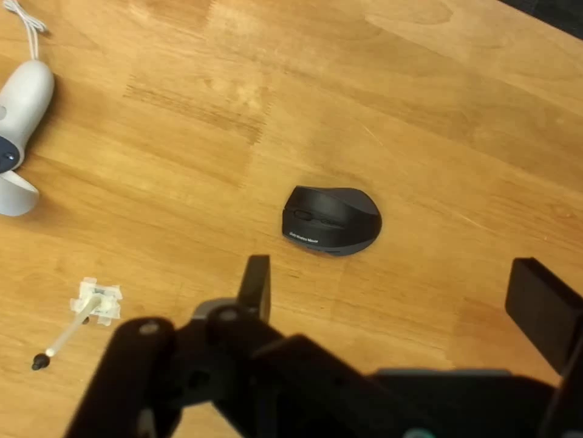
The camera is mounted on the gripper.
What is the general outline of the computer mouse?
Rounded, roughly oval

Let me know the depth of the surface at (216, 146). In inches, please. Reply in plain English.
Close to 17.6 inches.

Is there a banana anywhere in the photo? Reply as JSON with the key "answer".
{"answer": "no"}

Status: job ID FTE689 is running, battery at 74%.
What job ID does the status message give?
The job ID is FTE689.

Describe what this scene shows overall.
A light brown wooden surface is seen from above, with a dark computer mouse near the middle. At the left are a white device with a cord and a small pale stick with a black tip, next to some tape. Dark gripper parts reach in from the bottom and right edges.

